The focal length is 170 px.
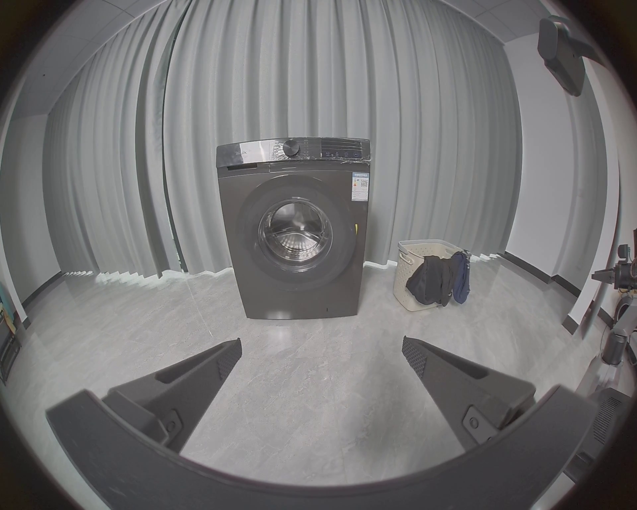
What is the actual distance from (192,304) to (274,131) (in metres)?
1.237

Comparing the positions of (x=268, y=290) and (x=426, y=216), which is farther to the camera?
(x=426, y=216)

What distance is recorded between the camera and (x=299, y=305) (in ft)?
2.711

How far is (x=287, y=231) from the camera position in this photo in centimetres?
74.1

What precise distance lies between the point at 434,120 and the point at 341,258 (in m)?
1.361

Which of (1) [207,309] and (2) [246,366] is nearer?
(2) [246,366]

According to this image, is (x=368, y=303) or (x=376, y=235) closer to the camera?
(x=368, y=303)

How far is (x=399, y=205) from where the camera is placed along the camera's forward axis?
1.266 meters

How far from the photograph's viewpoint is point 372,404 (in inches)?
18.53

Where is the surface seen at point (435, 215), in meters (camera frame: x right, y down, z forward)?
(1.039, -0.343, 1.331)

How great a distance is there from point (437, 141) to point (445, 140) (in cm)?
13.5

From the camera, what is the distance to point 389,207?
4.009 ft

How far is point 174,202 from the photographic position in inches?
40.63

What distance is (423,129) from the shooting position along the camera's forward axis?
1030mm

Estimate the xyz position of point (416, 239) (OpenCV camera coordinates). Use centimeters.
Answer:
(86.7, -13.3, 138.4)

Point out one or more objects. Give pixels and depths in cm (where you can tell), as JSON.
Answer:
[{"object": "basket", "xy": [403, 282]}, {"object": "washing machine", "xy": [296, 228], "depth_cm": 73.1}]

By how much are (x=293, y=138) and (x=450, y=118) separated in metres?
1.419

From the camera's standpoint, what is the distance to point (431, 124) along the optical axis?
3.236 feet
